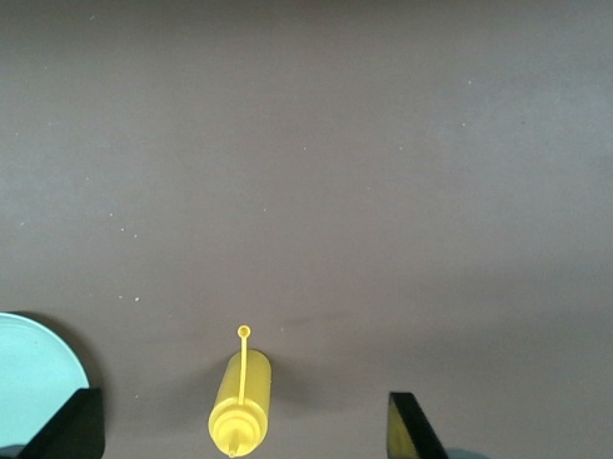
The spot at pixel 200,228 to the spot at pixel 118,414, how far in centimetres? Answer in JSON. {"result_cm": 22.4}
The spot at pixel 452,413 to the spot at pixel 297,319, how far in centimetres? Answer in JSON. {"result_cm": 20.0}
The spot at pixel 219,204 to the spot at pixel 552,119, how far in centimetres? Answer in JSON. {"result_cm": 37.2}
